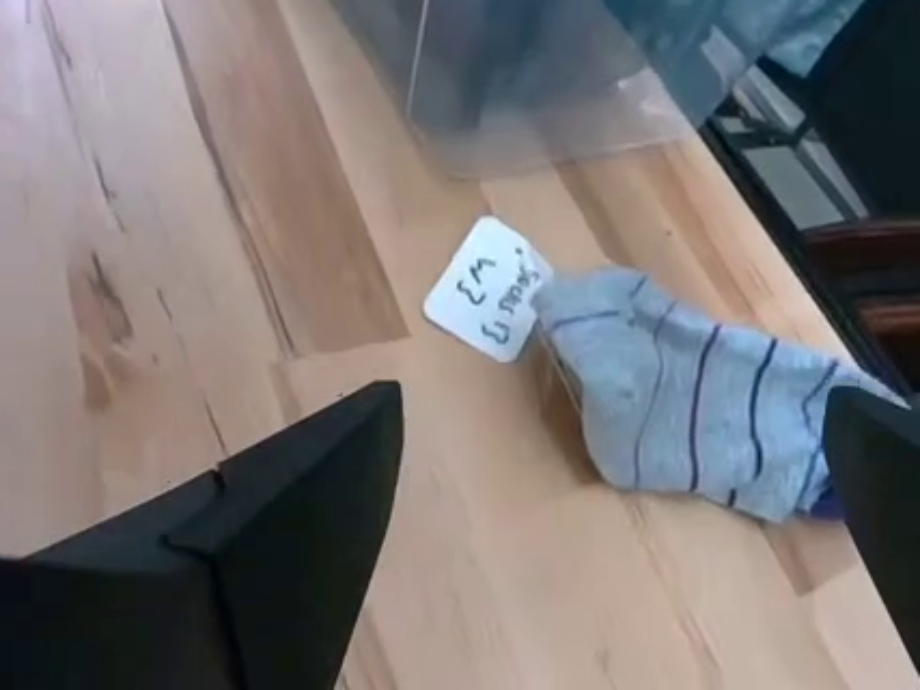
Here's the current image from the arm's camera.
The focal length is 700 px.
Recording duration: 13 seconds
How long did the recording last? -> The recording lasted 13 seconds.
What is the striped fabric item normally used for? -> Covering and warming a foot
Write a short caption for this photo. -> A striped sock and a handwritten label rest on a wooden tabletop in front of a black gripper.
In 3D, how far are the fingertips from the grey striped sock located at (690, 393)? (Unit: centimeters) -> 14.4cm.
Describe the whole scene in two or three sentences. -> A grey sock with dark stripes lies on a light wooden surface beside a small white label with handwriting on it. Two black gripper fingers reach in from the lower left and the right edge. A clear plastic item stands near the top, and there is darker clutter beyond the edge of the surface.
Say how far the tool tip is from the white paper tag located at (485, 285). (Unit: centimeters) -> 15.6cm.
